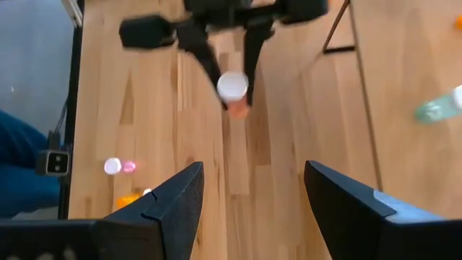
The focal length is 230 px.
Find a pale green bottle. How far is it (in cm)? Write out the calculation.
Pixel: (443, 107)
Opposite edges: (437, 98), (447, 118)
Apparent size = √((447 - 437)² + (118 - 98)²) = 22 px
Physical size ≈ 2.1 cm
Distance from the camera = focal length × physical size / apparent size = 230 × 2.1 / 22 = 22.0 cm
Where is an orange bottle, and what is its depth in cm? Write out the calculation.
Pixel: (233, 81)
Opposite edges: (220, 96), (245, 94)
Apparent size = √((245 - 220)² + (96 - 94)²) = 25 px
Physical size ≈ 2.3 cm
Distance from the camera = focal length × physical size / apparent size = 230 × 2.3 / 25 = 21.2 cm
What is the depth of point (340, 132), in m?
0.42
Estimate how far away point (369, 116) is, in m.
0.28
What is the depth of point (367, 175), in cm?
40.0
